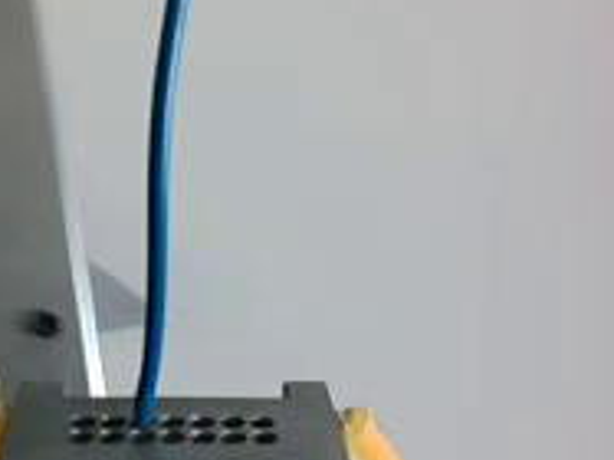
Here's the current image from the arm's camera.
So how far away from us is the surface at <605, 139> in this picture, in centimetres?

The depth is 45.0 centimeters.

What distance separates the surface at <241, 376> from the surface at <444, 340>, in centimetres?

It's about 8.9 centimeters.

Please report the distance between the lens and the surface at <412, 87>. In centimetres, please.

42.4 centimeters.

